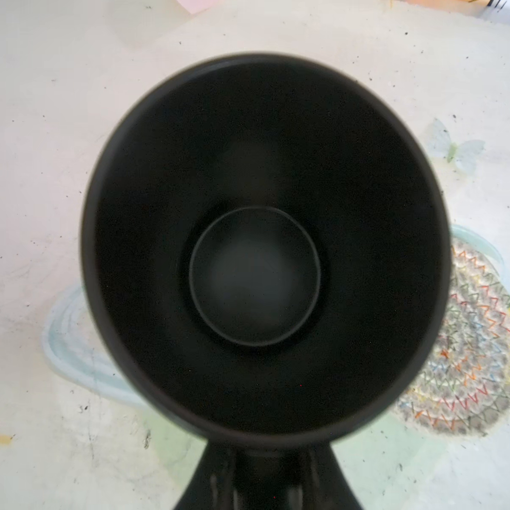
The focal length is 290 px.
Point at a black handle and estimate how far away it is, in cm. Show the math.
Pixel: (239, 479)
Edge pixels: (193, 476), (343, 476)
Span in the image = 343 − 193 = 150 px
Actual span ≈ 3.0 cm
Distance = focal length × actual span ÷ span in the image = 290 × 3.0 ÷ 150 = 5.8 cm
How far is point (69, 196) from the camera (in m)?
0.177
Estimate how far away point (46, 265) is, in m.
0.166
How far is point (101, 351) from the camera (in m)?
0.156
